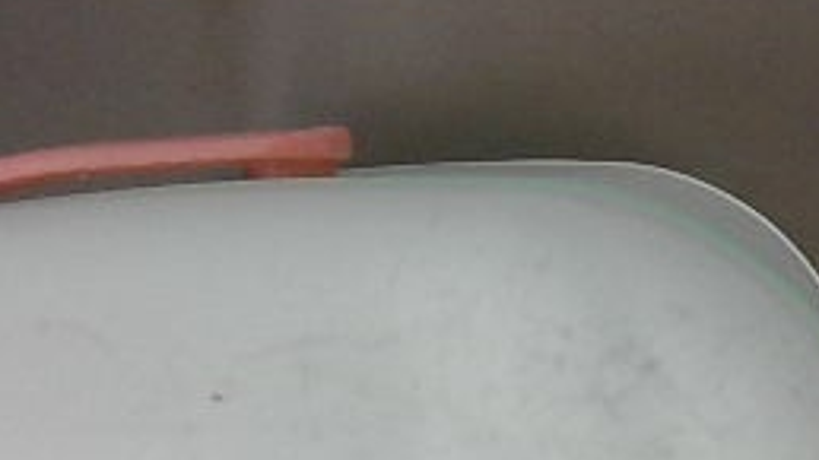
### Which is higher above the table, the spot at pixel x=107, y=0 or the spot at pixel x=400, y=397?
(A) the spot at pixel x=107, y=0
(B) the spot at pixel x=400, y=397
(B)

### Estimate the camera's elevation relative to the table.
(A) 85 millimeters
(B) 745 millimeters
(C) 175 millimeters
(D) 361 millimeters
(D)

